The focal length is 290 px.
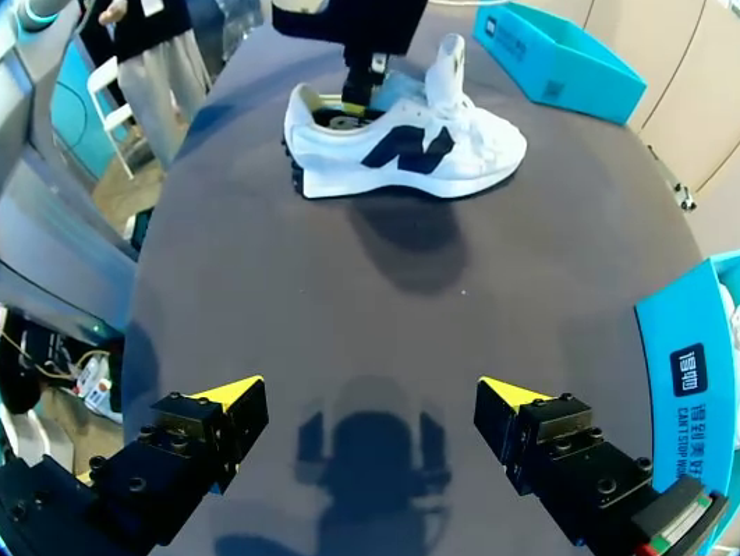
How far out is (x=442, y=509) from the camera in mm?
198

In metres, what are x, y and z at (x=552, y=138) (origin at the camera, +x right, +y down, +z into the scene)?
(0.305, -0.233, 0.381)

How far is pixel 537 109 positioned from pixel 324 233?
460mm

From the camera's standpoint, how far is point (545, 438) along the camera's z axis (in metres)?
0.063

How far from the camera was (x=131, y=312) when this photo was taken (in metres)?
0.276

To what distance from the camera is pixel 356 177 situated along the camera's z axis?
0.309m

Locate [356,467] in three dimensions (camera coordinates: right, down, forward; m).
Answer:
(-0.012, 0.166, 0.219)

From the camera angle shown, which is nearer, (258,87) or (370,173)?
(370,173)

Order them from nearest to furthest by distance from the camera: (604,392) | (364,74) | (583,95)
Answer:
(364,74) → (604,392) → (583,95)

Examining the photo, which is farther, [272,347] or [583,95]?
[583,95]

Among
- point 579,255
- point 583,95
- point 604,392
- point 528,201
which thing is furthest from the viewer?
point 583,95

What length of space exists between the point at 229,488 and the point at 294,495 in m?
0.068

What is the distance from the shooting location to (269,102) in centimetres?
42.3

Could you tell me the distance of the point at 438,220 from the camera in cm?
31.4

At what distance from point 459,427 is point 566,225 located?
278mm

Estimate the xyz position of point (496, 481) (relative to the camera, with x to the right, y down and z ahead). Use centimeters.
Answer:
(11.7, 18.9, 20.5)

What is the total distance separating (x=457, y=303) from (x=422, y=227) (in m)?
0.090

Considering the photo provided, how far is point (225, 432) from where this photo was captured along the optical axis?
0.248 feet

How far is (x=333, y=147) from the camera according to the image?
265 millimetres

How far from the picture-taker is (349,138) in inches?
10.20

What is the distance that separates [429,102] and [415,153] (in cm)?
5.7

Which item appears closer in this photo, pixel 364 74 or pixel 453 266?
pixel 364 74

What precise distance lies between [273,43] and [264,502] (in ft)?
2.979
